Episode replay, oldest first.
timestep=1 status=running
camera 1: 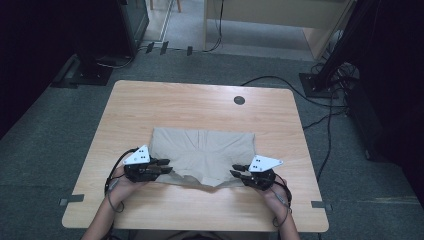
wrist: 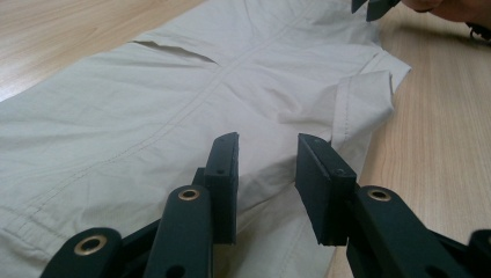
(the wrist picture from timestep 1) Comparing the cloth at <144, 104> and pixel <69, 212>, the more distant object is the cloth at <144, 104>.
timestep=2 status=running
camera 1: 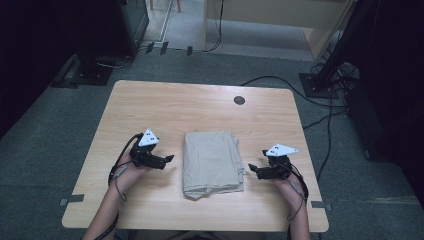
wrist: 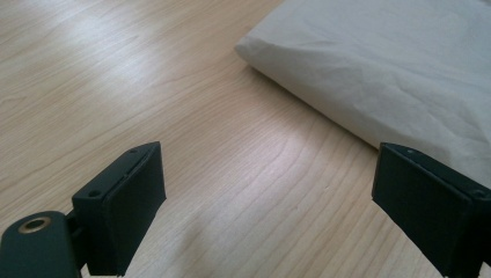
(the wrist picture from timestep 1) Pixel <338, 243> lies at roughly 0.079 m from the camera.
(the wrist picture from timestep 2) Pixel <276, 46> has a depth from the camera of 0.150 m.
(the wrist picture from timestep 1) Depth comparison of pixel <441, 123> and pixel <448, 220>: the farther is pixel <441, 123>.
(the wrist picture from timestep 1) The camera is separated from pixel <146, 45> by 0.222 m.
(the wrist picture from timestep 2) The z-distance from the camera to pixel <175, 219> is 0.127 m.
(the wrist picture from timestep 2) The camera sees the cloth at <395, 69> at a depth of 0.127 m.
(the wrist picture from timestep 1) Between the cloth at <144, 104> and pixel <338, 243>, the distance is 0.153 m.
